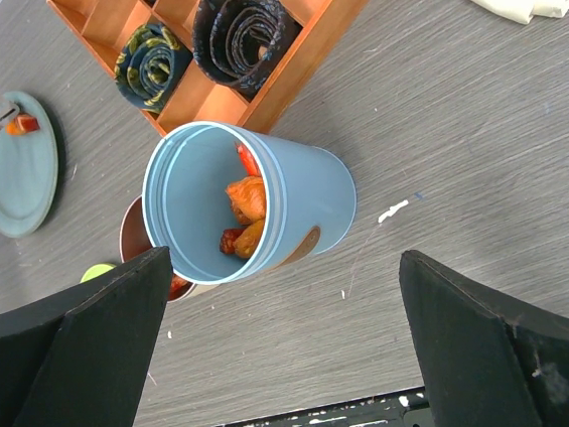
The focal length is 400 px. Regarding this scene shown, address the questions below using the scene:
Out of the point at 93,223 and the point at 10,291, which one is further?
the point at 10,291

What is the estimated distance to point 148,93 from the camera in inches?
16.66

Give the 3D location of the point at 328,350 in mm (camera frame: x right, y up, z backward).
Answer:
(43, -133, -384)

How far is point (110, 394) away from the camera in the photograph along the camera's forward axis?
10.3 cm

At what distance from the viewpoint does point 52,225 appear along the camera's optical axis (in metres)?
0.589

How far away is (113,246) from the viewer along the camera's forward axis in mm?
526

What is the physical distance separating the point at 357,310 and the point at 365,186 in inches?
4.54

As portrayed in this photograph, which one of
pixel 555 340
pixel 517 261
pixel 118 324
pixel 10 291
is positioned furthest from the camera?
pixel 10 291

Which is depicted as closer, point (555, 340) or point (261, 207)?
point (555, 340)

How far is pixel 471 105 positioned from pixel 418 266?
0.791ft

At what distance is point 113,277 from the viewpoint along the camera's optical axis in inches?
4.40

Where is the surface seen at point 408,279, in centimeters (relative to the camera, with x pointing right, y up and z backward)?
(4.3, -2.3, -13.8)

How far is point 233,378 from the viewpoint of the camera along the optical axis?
442 mm

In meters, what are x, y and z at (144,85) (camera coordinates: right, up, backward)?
(-0.151, 0.139, -0.426)

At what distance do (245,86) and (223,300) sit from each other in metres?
0.233

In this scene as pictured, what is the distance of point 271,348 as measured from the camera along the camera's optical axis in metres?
0.416

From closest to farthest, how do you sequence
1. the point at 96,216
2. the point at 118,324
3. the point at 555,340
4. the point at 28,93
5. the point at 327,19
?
the point at 555,340
the point at 118,324
the point at 327,19
the point at 96,216
the point at 28,93

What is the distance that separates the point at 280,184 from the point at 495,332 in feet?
0.577

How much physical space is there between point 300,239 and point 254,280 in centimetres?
16.0

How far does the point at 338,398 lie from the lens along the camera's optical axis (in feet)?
1.252

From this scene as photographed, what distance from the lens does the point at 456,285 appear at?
4.02 inches

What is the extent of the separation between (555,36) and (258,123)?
0.814ft

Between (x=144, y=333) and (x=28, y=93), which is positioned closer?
(x=144, y=333)
